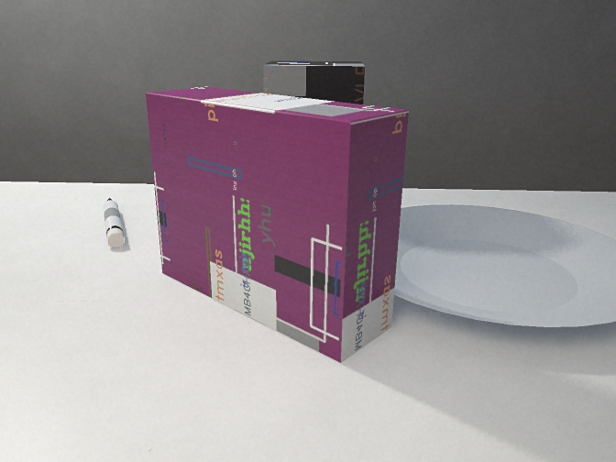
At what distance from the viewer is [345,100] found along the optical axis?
53.7cm

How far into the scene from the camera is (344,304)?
33.6 centimetres

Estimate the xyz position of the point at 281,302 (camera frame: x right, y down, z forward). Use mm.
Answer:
(-18, 50, 373)

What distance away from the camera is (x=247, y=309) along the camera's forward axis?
40.2 centimetres

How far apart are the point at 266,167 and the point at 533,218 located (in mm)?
336

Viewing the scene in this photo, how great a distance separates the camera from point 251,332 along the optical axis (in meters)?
0.385

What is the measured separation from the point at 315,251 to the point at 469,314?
4.77 inches

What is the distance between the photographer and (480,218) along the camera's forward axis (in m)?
0.572

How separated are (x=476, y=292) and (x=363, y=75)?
0.236 metres

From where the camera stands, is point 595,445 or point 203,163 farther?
point 203,163

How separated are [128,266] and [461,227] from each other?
1.101ft

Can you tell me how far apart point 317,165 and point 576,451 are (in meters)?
0.207

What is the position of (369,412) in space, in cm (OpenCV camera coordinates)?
(3.5, 10.4, 30.8)

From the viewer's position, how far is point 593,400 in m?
0.322

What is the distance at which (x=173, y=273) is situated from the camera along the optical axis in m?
0.459

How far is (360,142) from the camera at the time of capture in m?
0.306

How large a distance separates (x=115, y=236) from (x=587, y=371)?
413 mm

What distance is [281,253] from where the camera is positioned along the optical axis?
0.360m

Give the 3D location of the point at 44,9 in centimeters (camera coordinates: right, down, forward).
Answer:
(-47.9, -40.3, 95.8)
